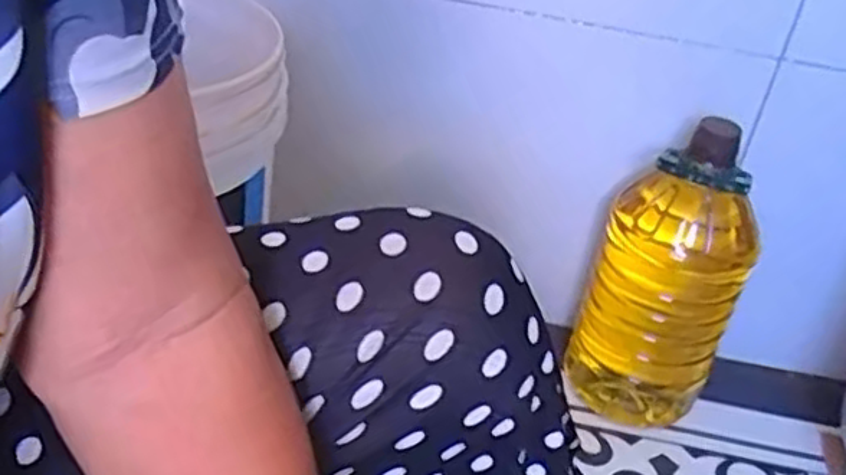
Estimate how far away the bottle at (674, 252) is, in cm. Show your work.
Edge pixels: (730, 119), (608, 418)
Physical size ≈ 34.9 cm
Size in pixels = sqrt((730 - 608)^2 + (418 - 119)^2) = 323 px
Focal length ≈ 860 px
Depth = focal length * physical size / size in pixels = 860 * 34.9 / 323 = 92.9 cm
